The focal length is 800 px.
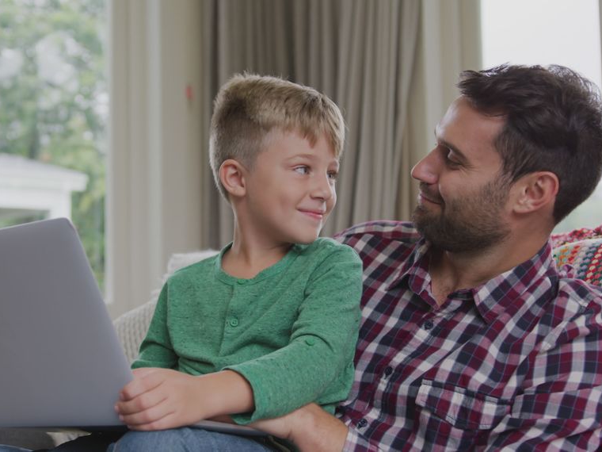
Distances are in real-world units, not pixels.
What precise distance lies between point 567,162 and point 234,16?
7.88 ft

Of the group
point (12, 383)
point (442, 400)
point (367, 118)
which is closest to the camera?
point (12, 383)

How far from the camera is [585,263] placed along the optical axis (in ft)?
4.29

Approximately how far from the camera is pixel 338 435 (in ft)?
3.77

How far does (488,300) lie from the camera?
4.05 feet

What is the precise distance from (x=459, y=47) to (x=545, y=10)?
1.12 feet

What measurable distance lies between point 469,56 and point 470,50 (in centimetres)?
2

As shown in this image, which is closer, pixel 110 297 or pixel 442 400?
pixel 442 400

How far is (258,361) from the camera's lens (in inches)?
40.2

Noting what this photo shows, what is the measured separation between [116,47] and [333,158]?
7.89 feet

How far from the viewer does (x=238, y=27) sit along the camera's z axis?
346 centimetres

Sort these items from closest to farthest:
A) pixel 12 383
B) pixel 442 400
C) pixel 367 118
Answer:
pixel 12 383, pixel 442 400, pixel 367 118

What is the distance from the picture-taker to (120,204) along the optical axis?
340 centimetres

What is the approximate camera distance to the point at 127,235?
343cm

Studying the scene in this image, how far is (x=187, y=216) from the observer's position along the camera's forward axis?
3475 millimetres

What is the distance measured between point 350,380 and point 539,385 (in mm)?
295

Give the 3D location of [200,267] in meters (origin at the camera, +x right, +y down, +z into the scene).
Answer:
(-0.17, 0.07, 1.31)

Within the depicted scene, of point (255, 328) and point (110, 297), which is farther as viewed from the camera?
point (110, 297)

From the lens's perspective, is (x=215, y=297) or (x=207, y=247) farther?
(x=207, y=247)

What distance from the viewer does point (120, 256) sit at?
339 cm

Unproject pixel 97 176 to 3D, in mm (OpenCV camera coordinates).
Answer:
(-867, -211, 3382)

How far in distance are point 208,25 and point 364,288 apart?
2.34 m

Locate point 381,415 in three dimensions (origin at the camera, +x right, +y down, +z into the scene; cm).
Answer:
(12, 29, 124)
